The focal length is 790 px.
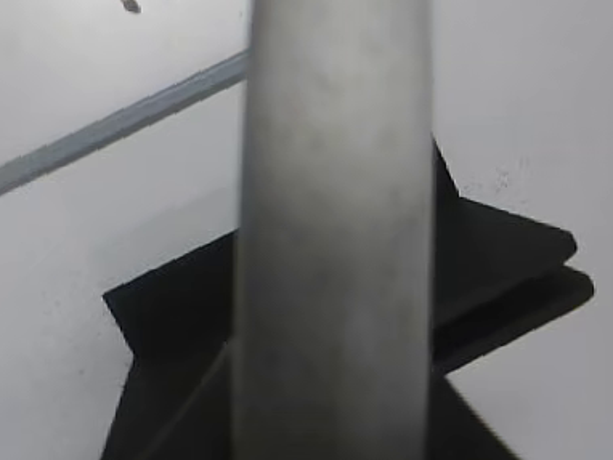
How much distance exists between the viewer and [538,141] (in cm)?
34.2

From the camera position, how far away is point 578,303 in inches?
9.27

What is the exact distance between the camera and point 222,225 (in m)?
0.34

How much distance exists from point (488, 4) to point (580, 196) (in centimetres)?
9.3

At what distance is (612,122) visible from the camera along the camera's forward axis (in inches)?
13.52

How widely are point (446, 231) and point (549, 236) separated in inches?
2.27

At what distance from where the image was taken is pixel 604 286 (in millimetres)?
355

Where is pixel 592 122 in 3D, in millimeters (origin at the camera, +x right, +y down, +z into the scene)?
(125, -47, 343)

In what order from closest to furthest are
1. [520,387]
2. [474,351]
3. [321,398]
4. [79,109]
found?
[321,398] < [474,351] < [79,109] < [520,387]

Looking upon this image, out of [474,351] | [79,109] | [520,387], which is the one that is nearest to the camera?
[474,351]

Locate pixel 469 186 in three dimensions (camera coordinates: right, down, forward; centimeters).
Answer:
(7.1, -1.9, 34.2)

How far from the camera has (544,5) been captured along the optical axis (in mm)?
332

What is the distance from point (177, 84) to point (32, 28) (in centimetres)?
5.8

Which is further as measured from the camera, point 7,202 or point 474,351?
point 7,202

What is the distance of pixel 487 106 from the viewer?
337 mm

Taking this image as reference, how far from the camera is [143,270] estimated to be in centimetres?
33.6

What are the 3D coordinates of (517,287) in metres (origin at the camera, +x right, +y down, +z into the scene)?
(0.065, 0.018, 0.241)

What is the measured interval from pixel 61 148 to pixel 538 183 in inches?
7.95

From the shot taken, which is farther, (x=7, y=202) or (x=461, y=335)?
(x=7, y=202)

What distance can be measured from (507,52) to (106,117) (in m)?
0.17

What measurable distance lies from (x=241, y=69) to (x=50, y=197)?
0.10m

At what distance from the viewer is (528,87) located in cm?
33.8

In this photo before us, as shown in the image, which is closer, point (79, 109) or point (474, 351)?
point (474, 351)
